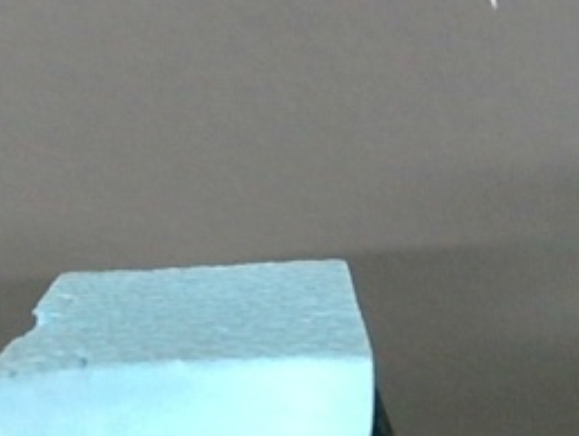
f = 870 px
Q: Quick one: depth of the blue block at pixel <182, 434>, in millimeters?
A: 126 mm.
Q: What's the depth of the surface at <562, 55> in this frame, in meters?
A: 0.254 m.
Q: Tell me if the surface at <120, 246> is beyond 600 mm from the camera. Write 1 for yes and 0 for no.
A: 0
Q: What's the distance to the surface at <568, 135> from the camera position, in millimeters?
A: 260 mm.
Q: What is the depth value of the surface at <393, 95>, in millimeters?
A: 256 mm.
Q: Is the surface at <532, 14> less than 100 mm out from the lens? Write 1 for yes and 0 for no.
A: 0
